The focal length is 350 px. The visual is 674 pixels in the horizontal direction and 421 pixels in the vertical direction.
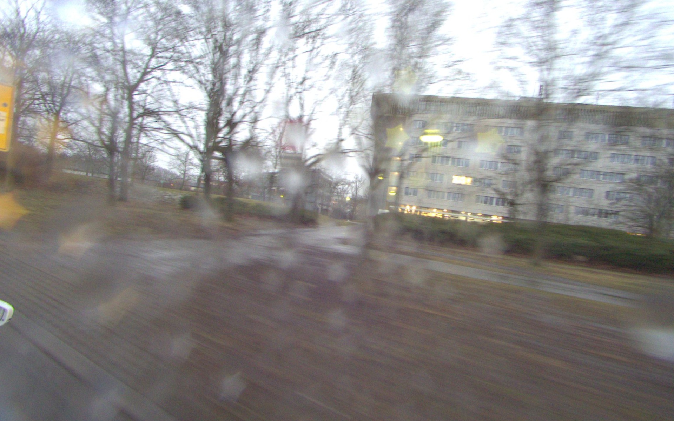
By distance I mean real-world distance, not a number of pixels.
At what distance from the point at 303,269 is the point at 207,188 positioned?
64.9 ft

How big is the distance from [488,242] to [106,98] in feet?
73.1

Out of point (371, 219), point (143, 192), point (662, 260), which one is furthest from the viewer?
point (143, 192)

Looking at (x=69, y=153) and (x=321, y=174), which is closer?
(x=321, y=174)

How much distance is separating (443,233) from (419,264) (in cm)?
1190

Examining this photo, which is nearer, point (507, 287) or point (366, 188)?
point (366, 188)

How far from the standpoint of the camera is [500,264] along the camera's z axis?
13906 millimetres

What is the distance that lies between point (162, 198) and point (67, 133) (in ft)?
46.4

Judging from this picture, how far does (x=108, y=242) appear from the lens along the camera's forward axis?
29.7 feet

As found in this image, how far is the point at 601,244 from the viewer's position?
20.3 meters

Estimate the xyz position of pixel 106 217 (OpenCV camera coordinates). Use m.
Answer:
(-8.76, -0.08, 13.10)

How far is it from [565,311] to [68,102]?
21799 mm

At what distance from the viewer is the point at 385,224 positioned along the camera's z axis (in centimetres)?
2190

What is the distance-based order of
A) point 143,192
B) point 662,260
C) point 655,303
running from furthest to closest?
point 143,192, point 662,260, point 655,303

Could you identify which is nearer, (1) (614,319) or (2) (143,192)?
(1) (614,319)

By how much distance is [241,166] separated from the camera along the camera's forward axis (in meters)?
6.18

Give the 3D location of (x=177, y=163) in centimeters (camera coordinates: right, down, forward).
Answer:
(-1187, -402, 2554)

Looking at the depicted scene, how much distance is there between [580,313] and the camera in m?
6.34

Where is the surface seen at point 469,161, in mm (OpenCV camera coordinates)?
(28223, -12061, 74867)

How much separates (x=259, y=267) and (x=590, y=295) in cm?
803

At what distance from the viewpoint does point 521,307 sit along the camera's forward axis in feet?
20.9

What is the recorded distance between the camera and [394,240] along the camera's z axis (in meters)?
20.3

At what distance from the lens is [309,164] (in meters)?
6.33
